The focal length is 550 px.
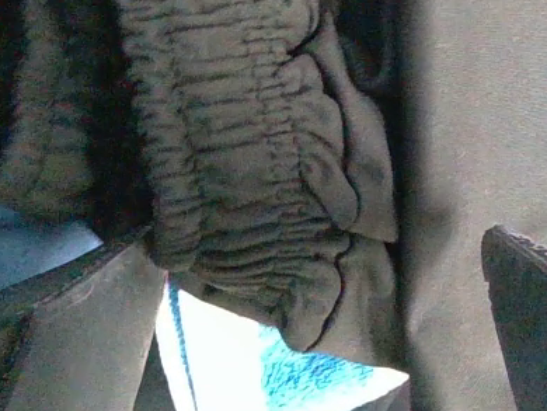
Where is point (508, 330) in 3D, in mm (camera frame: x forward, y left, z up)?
(124, -54, -29)

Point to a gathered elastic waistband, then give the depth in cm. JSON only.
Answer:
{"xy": [230, 104], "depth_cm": 11.9}

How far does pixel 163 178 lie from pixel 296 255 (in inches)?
1.49

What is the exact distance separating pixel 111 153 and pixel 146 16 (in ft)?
0.11

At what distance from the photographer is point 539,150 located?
0.16 meters

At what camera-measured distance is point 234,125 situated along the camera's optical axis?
0.12 meters

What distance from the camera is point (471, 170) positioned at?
145 mm

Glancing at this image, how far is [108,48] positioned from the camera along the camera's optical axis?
12.3 cm

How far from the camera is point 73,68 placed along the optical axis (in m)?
0.12

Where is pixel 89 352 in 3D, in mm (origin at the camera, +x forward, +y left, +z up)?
(106, 33, -27)

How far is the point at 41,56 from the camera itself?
12.1cm

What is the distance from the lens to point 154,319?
0.14 metres

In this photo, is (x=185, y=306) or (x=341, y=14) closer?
(x=341, y=14)

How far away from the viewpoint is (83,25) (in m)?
0.12

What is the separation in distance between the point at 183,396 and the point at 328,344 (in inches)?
2.48

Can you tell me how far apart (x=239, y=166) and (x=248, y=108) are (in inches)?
0.51

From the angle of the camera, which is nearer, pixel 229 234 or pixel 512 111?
pixel 229 234
